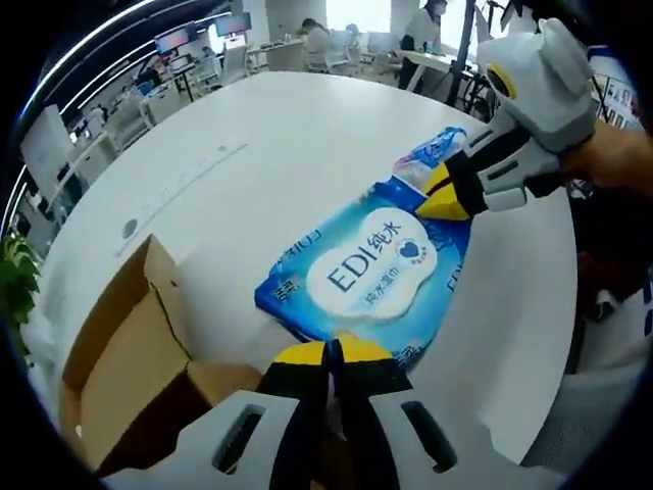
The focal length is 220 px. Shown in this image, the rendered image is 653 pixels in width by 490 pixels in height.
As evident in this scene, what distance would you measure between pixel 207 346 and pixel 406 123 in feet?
1.45

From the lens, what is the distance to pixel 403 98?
1.386 feet

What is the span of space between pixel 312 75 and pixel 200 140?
0.47 metres

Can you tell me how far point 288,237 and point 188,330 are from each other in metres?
0.14

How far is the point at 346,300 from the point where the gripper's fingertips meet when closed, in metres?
0.02

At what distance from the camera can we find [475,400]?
114 millimetres

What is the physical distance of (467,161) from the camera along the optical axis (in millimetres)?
139

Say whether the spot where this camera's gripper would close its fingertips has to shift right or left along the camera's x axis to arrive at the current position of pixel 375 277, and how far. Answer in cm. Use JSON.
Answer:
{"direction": "right", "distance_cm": 3.2}

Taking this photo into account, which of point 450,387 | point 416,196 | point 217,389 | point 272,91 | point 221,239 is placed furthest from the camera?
point 272,91

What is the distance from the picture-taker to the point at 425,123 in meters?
0.34

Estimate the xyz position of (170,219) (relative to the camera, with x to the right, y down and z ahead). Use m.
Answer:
(-0.225, -0.031, 0.232)

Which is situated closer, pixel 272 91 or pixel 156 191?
pixel 156 191

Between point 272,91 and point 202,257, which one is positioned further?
point 272,91

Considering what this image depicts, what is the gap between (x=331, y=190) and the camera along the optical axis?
0.797 ft

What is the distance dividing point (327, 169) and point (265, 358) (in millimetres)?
223

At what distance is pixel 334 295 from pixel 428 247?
0.271 ft

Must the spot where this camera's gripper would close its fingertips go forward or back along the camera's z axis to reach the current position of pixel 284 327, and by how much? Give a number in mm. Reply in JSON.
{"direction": "forward", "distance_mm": 36}

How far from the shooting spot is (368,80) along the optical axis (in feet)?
8.73

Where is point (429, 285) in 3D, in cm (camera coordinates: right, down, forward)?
(6.8, 3.1, 14.2)

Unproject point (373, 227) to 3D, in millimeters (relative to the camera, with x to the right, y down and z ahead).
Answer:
(32, -13, 173)

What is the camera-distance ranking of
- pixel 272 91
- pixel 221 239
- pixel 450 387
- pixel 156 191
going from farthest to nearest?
pixel 272 91
pixel 156 191
pixel 221 239
pixel 450 387

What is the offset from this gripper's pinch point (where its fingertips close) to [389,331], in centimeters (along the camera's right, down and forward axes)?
(3.7, 0.6, 0.1)

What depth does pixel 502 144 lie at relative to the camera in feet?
0.38

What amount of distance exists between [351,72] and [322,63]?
0.99m

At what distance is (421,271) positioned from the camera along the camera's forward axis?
14.8 cm

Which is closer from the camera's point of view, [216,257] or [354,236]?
[354,236]

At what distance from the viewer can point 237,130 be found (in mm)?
353
